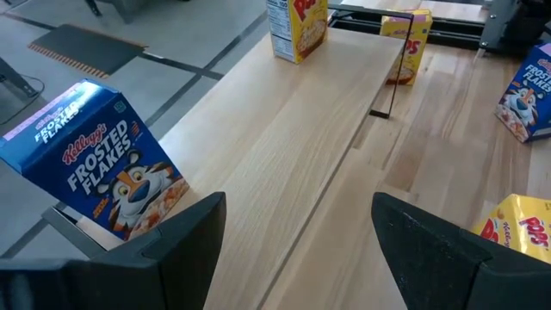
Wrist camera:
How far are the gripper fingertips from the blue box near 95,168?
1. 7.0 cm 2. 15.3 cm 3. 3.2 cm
2.
